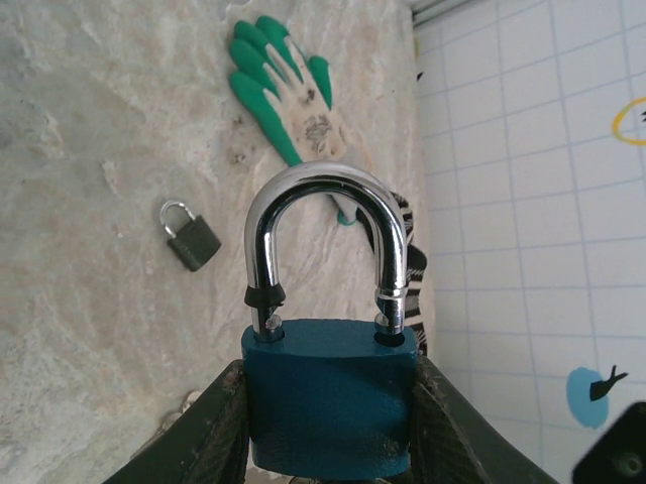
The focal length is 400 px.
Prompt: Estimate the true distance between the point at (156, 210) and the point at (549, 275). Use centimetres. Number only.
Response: 56.7

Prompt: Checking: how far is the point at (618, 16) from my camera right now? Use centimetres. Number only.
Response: 55.7

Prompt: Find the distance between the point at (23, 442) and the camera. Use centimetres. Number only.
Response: 20.3

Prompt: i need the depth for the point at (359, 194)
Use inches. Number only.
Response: 2.8

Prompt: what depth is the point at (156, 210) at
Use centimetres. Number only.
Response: 27.3

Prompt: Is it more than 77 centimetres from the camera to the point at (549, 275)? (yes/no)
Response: no

